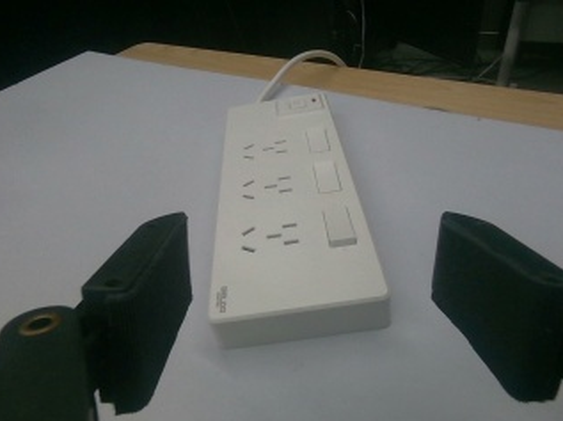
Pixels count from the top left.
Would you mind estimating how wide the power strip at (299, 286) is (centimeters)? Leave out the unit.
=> 8.2
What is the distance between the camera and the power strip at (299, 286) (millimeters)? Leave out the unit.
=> 184
